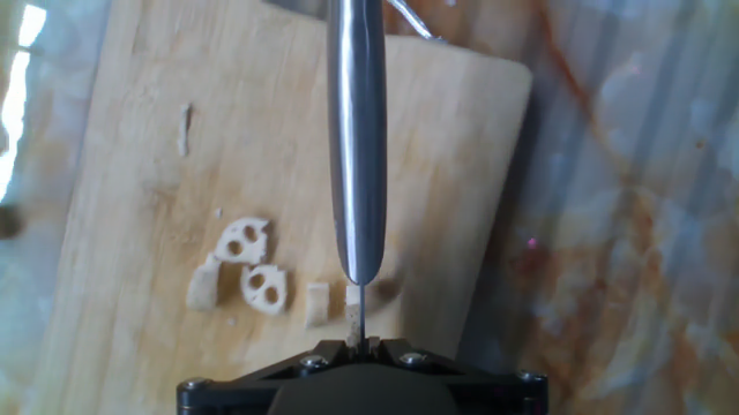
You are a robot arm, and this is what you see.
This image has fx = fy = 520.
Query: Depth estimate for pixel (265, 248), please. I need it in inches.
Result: 11.5 in.
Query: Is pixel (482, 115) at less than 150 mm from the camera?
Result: No.
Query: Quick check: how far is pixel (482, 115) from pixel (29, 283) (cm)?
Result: 28.6 cm.
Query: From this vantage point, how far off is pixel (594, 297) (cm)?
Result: 31.9 cm.
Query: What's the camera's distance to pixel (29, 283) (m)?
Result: 0.317 m.
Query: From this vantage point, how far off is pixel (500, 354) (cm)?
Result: 32.3 cm.
